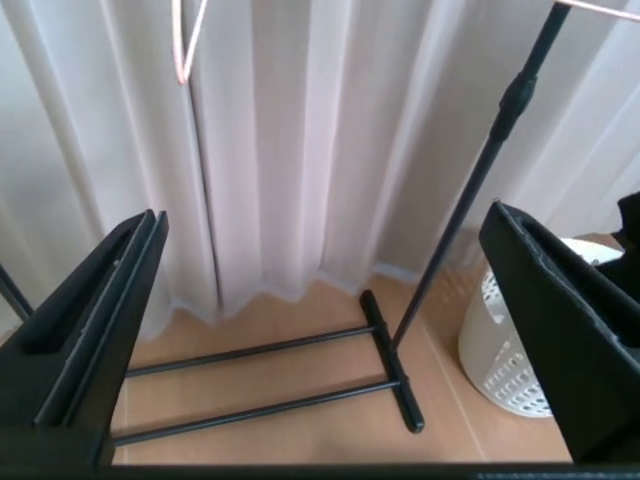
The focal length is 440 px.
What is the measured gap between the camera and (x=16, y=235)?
842 mm

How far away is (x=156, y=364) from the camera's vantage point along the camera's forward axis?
1.145 meters

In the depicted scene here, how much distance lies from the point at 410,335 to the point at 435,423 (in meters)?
0.252

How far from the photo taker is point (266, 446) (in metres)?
1.046

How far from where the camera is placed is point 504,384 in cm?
106.1

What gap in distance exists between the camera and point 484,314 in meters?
1.028

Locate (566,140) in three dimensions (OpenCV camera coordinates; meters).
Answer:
(0.602, -0.245, 1.107)

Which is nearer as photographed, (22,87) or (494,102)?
(22,87)

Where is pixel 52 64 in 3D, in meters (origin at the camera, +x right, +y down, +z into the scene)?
(-0.386, -0.253, 0.599)

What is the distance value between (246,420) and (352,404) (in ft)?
0.908

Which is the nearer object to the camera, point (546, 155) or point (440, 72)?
point (440, 72)

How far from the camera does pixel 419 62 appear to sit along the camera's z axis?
78.2cm

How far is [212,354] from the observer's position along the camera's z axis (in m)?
1.184

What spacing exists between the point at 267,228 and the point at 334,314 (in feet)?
1.238

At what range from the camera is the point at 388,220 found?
1184 mm

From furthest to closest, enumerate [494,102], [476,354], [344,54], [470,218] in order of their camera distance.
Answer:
[470,218] → [476,354] → [494,102] → [344,54]

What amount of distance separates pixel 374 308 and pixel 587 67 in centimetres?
77.6

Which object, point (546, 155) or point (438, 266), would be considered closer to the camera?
point (438, 266)

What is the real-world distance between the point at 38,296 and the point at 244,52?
2.631 ft

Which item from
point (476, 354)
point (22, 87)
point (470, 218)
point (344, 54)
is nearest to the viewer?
point (22, 87)

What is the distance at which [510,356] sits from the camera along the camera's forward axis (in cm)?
98.2

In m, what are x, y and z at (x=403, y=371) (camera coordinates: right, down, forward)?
(0.219, 0.351, 1.176)

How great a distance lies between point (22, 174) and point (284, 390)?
78.4cm
